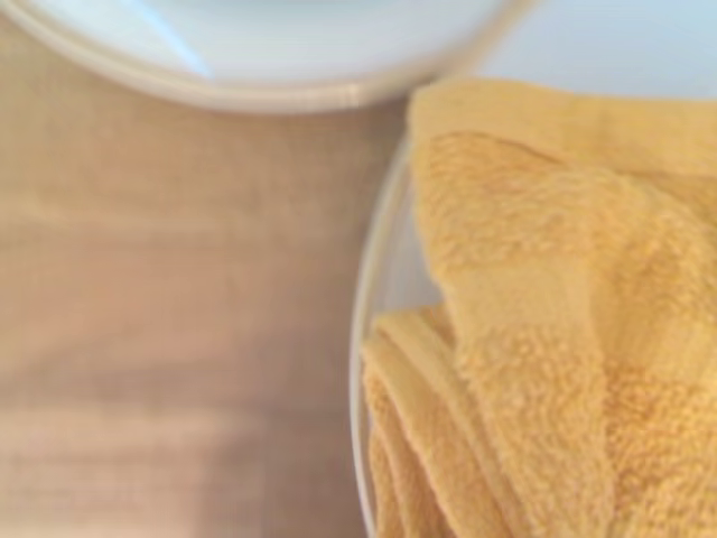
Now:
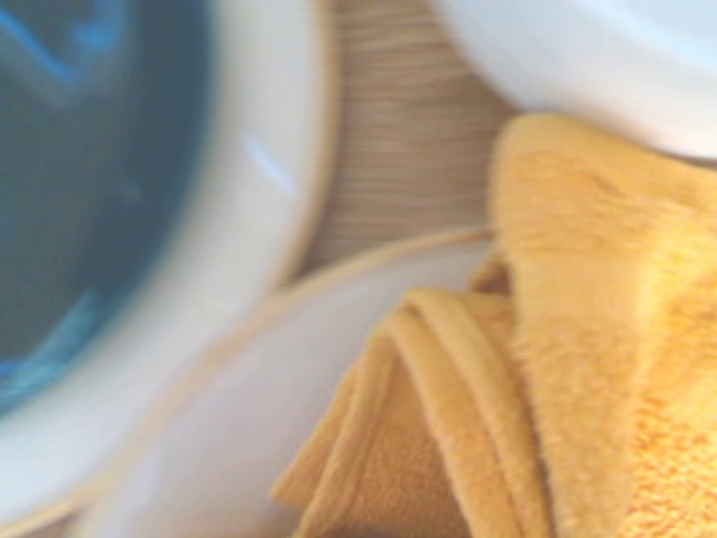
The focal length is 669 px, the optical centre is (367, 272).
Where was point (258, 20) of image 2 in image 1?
out of view
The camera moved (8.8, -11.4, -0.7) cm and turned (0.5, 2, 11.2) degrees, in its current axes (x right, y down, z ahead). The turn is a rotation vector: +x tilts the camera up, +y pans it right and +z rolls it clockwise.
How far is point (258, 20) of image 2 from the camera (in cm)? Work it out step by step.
In image 1: out of view, so can't triangulate
Estimated depth ≈ 19.2 cm
